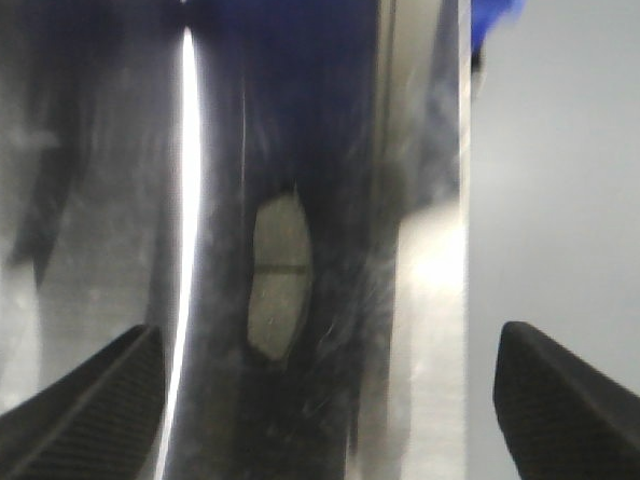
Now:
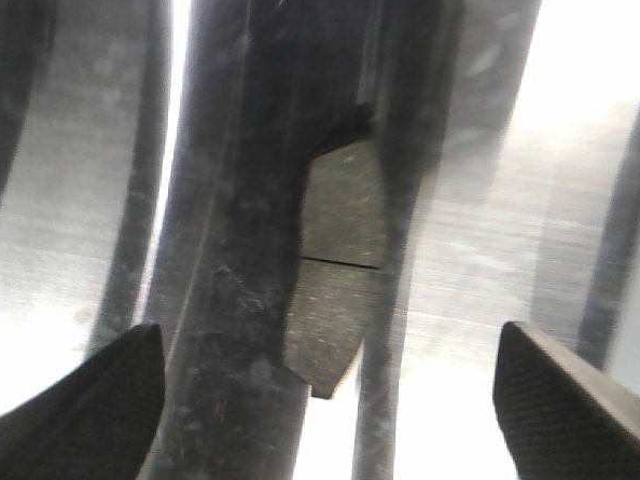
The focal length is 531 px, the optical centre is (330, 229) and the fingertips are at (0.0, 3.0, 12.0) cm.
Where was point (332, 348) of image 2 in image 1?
[279, 326]
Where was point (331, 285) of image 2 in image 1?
[274, 285]
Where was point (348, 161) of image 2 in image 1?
[279, 208]
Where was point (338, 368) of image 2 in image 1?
[284, 338]
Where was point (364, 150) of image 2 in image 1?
[288, 200]
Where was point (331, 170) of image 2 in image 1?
[269, 215]
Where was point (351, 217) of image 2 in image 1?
[283, 240]
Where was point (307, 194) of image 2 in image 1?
[256, 231]
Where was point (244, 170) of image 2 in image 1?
[218, 226]
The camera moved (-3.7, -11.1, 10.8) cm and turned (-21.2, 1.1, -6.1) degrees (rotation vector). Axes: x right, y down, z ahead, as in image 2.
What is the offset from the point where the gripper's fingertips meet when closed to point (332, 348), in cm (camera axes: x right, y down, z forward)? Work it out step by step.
Match in image 1: (279, 326)
Lens distortion: small
Corrected for the turn = (279, 326) rotated by (21.2, -1.1, 6.1) degrees = (269, 121)
Shift in y = 121 - 348 = -227 px
Pixels from centre = 121 - 229 = -108 px
Depth = (focal length · move down - pixels from centre · move ahead) / shift = (531 · (-11.1) - (-108) · 10.8) / (-227) = (-5894.1 - (-1166.4)) / (-227) = -4727.7 / (-227) = 20.8 cm
Right of the camera = (x - centre x) · depth / focal length = (332 - 330) · 20.8 / 531 = 0.1 cm
Down from the camera = (y - centre y) · depth / focal length = (348 - 229) · 20.8 / 531 = 4.7 cm
From the fingertips = (right, down, depth) - fingertips = (0.1, 4.7, 20.8) - (0.0, 3.0, 12.0) = (0.1, 1.7, 8.8) cm
Between the fingers? no
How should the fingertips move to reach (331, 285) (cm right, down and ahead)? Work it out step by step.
Match in image 1: (274, 285)
Lens distortion: small
Corrected for the turn = (274, 285) rotated by (21.2, -1.1, 6.1) degrees = (267, 78)
Shift in y = 78 - 285 = -207 px
Pixels from centre = 78 - 229 = -151 px
Depth = (focal length · move down - pixels from centre · move ahead) / shift = (531 · (-11.1) - (-151) · 10.8) / (-207) = (-5894.1 - (-1630.8)) / (-207) = -4263.3 / (-207) = 20.6 cm
Right of the camera = (x - centre x) · depth / focal length = (331 - 330) · 20.6 / 531 = 0.0 cm
Down from the camera = (y - centre y) · depth / focal length = (285 - 229) · 20.6 / 531 = 2.2 cm
From the fingertips = (right, down, depth) - fingertips = (0.0, 2.2, 20.6) - (0.0, 3.0, 12.0) = (0.0, -0.8, 8.6) cm
Between the fingers? no
